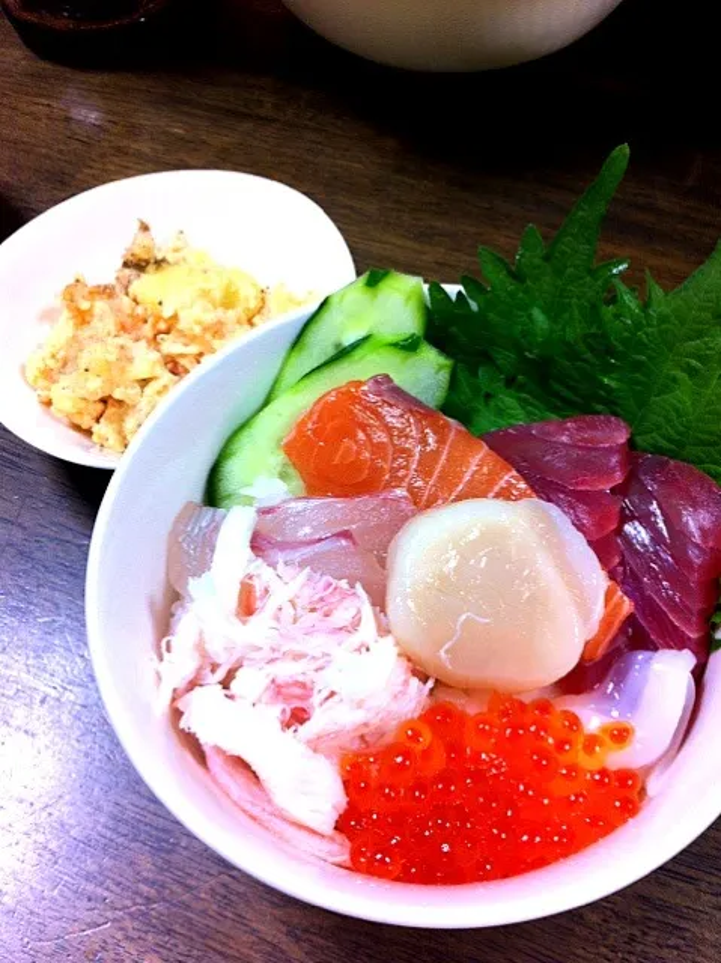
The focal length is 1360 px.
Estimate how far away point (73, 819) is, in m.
0.353
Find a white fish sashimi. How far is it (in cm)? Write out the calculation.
Pixel: (340, 519)
Opposite edges: (258, 522), (416, 513)
Apparent size = √((416 - 258)² + (522 - 513)²) = 158 px
Real size ≈ 3.7 cm
Depth = focal length · real size / apparent size = 1360 · 3.7 / 158 = 31.8 cm
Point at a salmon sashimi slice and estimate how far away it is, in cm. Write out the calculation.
Pixel: (419, 462)
Opposite edges: (307, 411), (632, 607)
Apparent size = √((632 - 307)² + (607 - 411)²) = 380 px
Real size ≈ 9.1 cm
Depth = focal length · real size / apparent size = 1360 · 9.1 / 380 = 32.6 cm
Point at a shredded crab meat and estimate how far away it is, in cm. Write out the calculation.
Pixel: (285, 673)
Opposite edges: (209, 571), (345, 802)
Apparent size = √((345 - 209)² + (802 - 571)²) = 268 px
Real size ≈ 5.9 cm
Depth = focal length · real size / apparent size = 1360 · 5.9 / 268 = 29.9 cm
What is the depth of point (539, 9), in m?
0.445
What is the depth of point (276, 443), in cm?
33.7
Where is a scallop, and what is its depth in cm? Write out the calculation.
Pixel: (494, 593)
Opposite edges: (389, 584), (602, 604)
Apparent size = √((602 - 389)² + (604 - 584)²) = 214 px
Real size ≈ 4.7 cm
Depth = focal length · real size / apparent size = 1360 · 4.7 / 214 = 29.9 cm
